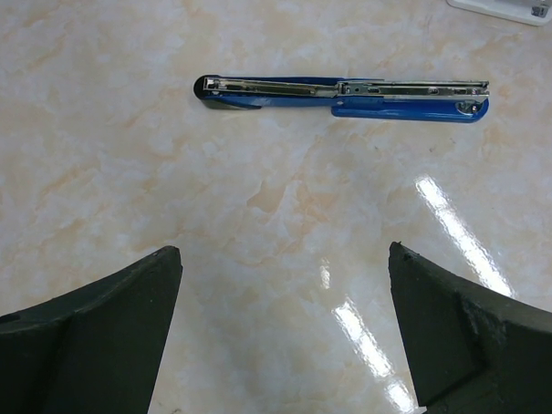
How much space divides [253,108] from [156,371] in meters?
0.295

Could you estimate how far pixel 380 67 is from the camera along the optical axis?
36.8 cm

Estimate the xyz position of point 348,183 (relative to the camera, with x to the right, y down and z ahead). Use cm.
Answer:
(7.2, -2.3, 35.2)

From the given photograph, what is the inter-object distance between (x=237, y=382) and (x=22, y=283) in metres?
0.241

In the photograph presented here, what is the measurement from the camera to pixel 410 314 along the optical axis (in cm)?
12.0

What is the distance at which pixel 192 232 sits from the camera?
0.356m

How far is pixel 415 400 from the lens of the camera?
0.316m

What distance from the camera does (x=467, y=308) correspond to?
8.2 cm

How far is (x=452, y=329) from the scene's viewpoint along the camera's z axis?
3.51 inches

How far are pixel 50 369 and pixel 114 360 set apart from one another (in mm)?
26

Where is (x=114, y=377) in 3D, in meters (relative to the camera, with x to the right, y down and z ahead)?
(-0.043, 0.045, 0.093)

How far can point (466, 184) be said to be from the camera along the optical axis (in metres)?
0.342

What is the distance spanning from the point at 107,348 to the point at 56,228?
1.100 ft

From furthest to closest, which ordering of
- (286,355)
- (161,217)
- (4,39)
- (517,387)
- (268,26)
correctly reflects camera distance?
1. (4,39)
2. (268,26)
3. (161,217)
4. (286,355)
5. (517,387)

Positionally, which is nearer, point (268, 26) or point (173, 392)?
point (173, 392)

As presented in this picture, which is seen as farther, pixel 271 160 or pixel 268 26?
pixel 268 26

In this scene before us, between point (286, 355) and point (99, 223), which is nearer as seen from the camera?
point (286, 355)

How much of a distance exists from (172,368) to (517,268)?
338 millimetres

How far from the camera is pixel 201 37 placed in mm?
390

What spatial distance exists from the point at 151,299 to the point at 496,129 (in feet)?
1.195

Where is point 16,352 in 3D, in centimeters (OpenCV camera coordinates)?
(-4.4, 2.5, 6.1)

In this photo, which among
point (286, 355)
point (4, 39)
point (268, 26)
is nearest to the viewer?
point (286, 355)

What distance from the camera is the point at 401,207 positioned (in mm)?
344
